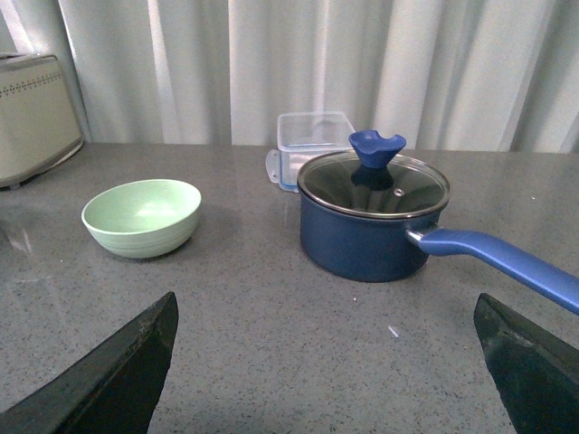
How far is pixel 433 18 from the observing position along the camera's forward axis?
2.099 ft

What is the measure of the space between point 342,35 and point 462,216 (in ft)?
1.303

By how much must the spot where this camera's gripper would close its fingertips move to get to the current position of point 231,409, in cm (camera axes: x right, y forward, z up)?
(-5.2, 17.0, -11.9)

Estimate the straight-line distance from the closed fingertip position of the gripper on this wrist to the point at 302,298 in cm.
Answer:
27.9

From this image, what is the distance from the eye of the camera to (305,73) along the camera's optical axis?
721mm

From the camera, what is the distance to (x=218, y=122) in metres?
0.788

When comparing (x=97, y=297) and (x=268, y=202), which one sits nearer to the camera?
(x=97, y=297)

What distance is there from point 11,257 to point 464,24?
0.811 metres

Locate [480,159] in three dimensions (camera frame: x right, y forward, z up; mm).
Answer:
(384, 719, 125)

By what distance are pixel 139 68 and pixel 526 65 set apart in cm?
75.6

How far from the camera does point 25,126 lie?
60.2cm

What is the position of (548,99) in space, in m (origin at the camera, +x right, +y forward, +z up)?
(0.531, 0.732, 0.252)

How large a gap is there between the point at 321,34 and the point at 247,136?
24.9 centimetres

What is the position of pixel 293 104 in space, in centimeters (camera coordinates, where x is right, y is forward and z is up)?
(0.8, 75.5, 24.6)

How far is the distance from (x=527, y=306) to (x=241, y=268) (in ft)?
1.008

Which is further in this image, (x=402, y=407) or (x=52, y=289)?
(x=52, y=289)

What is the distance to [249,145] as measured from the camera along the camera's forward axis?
2.590ft

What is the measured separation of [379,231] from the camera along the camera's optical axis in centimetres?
35.4

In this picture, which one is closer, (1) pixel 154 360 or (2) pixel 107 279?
(1) pixel 154 360

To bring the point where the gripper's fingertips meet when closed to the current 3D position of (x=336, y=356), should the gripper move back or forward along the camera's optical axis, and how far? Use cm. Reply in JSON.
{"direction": "forward", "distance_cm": 21.2}

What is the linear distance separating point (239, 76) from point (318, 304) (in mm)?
522

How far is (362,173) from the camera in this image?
40.5cm

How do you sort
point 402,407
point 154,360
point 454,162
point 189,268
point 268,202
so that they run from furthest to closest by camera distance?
1. point 454,162
2. point 268,202
3. point 189,268
4. point 402,407
5. point 154,360

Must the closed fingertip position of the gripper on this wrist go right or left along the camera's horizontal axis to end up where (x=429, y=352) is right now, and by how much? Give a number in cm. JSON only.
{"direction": "right", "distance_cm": 11.5}

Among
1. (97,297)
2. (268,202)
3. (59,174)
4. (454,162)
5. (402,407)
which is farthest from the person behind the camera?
(454,162)

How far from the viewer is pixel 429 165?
0.438m

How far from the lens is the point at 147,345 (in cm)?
8.1
